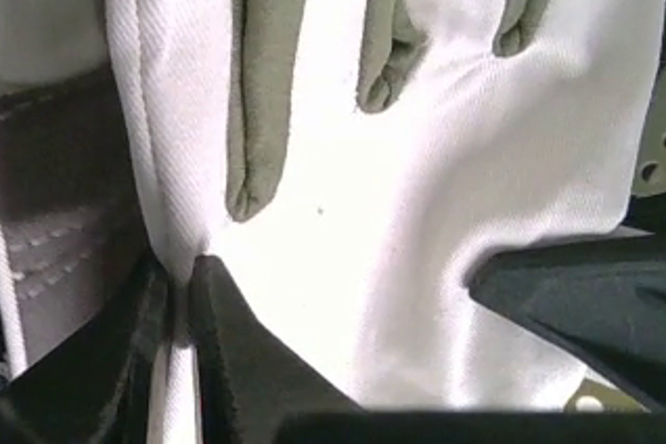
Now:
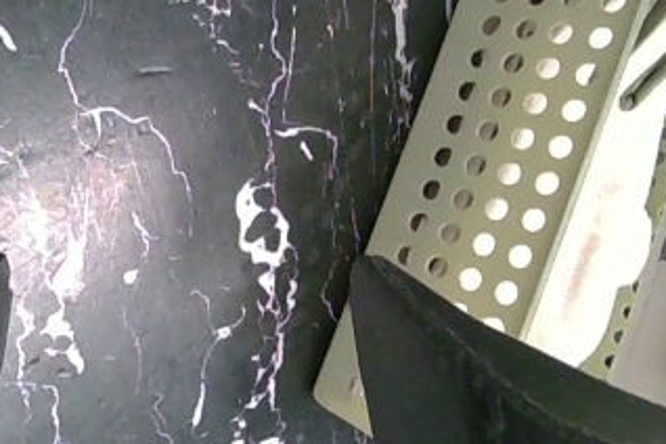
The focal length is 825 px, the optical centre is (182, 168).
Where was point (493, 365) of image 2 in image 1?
on the gripper
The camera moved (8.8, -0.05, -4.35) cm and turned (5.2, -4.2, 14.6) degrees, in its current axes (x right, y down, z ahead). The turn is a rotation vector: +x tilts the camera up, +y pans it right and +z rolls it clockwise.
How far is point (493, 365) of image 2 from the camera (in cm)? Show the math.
Match in image 1: it moves with the camera, so can't triangulate
Estimated depth: about 9.2 cm
